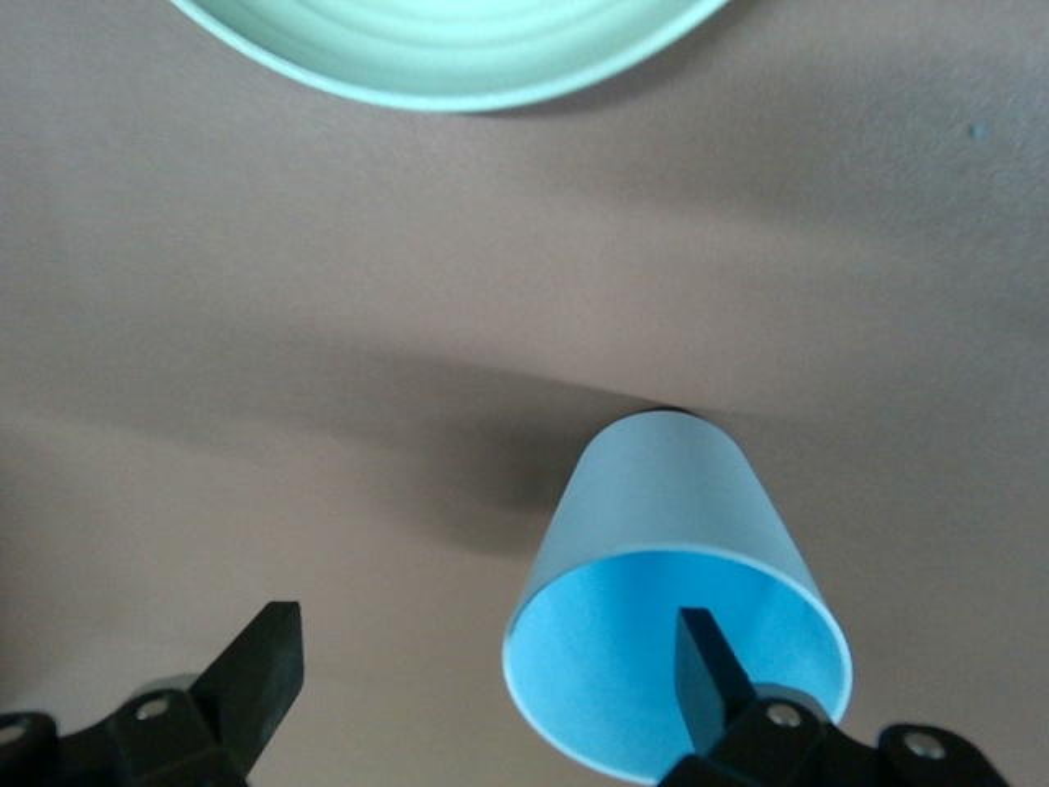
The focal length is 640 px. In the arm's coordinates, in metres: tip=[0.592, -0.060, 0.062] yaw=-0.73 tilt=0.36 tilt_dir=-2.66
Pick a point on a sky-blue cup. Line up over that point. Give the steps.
Sky-blue cup: pixel (664, 525)
Spot straight below the gripper: (525, 494)
Offset right in the image ≈ 0.041 m
Offset up in the image ≈ 0.044 m (measured parallel to the ground, though from here the point appears below the landing spot)
Image right, in the arm's axes = (cos(yaw), sin(yaw)) = (cos(-0.73), sin(-0.73)) = (0.745, -0.667)
Image up, in the arm's axes = (-sin(yaw), cos(yaw)) = (0.667, 0.745)
Move = offset right · image right + offset up · image up = 0.041 · (0.745, -0.667) + 0.044 · (0.667, 0.745) = (0.060, 0.005) m
Target = tip + move = (0.592, -0.060) + (0.060, 0.005) = (0.652, -0.055) m
Length of the move = √(0.060² + 0.005²) = 0.060 m
Lined up to begin with (within 0.02 m)? 0.060 ≥ 0.02, so no
